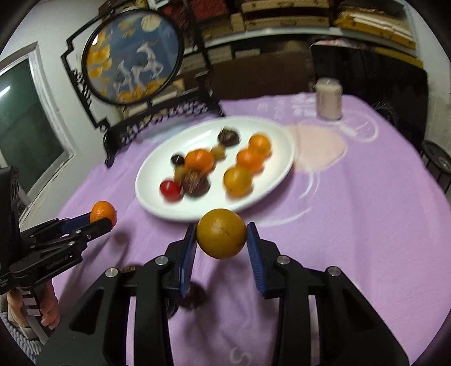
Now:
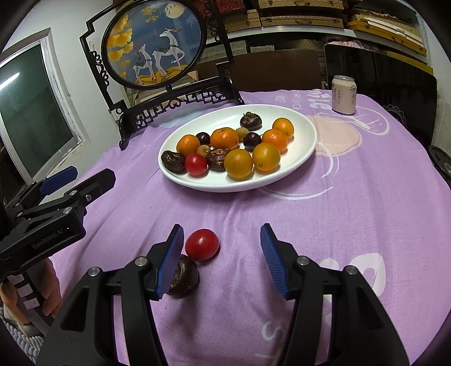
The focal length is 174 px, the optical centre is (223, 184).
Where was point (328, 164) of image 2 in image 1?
[307, 182]
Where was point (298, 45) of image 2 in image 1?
[284, 47]
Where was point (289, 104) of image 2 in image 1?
[271, 113]
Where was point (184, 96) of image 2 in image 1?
[165, 110]
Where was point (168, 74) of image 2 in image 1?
[148, 89]
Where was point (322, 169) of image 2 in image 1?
[300, 188]
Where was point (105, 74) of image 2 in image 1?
[86, 92]
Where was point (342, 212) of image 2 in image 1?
[318, 238]
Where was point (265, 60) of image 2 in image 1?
[250, 64]
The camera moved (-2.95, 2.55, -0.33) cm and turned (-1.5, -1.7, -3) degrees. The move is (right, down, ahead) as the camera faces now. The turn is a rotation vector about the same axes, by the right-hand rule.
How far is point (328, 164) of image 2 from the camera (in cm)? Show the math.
Match in image 1: (307, 182)
Lens distortion: too large to triangulate
Estimated depth ~ 21.1 cm
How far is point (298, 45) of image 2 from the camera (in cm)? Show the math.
Match in image 1: (284, 47)
Lens distortion: too large to triangulate
Estimated depth ~ 76.4 cm
